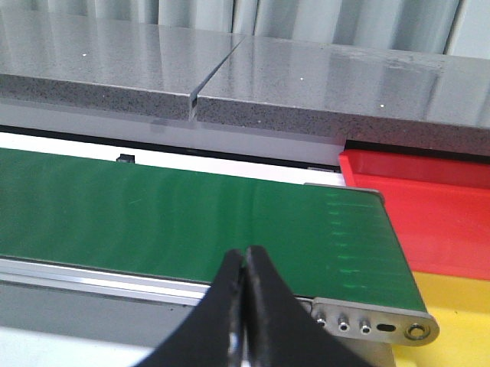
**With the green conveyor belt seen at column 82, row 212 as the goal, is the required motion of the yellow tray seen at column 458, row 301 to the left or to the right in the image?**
Left.

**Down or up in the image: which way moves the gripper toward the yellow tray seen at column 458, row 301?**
Down.

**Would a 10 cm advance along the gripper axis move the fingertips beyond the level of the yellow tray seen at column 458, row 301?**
No.

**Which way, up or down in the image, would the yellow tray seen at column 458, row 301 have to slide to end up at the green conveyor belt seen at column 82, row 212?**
Up.

